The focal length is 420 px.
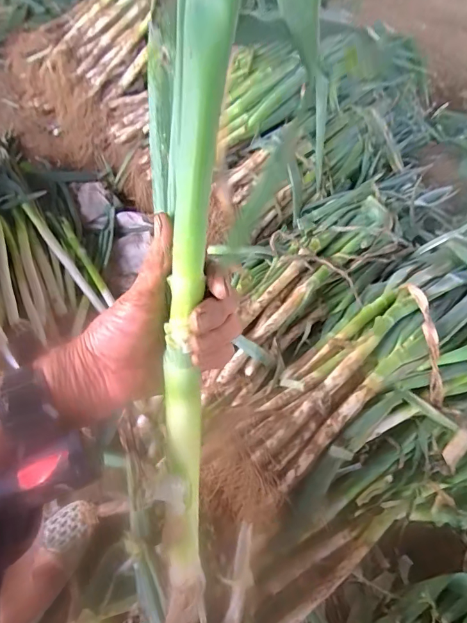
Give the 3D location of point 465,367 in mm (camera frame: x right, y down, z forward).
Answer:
(432, 113, 808)

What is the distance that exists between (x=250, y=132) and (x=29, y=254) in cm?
81.0

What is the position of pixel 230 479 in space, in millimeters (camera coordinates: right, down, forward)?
(-8, 287, 678)

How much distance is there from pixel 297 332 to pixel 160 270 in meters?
0.691

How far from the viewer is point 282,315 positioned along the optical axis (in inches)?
36.13

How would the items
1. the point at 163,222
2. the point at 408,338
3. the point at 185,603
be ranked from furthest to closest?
1. the point at 408,338
2. the point at 185,603
3. the point at 163,222

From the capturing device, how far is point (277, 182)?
4.622 feet

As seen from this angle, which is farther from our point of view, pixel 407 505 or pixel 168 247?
pixel 407 505

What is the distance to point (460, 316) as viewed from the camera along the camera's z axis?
2.852ft

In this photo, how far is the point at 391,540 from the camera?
2.370 ft

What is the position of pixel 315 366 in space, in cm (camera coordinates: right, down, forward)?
(15.9, 11.5, 83.3)

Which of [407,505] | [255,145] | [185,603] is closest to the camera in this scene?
[185,603]

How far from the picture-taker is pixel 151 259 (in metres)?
0.278

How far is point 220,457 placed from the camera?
69.1 centimetres

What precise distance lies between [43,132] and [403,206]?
176.4 cm

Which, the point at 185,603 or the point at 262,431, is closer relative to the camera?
the point at 185,603

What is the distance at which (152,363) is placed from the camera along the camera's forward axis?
297mm

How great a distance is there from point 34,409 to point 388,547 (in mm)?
696

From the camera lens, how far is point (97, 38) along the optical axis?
5.615 feet

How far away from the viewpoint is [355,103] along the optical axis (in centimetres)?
156.8

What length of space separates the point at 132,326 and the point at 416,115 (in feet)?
6.161

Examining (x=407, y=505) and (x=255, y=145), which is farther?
(x=255, y=145)

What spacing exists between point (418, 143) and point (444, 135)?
199 mm
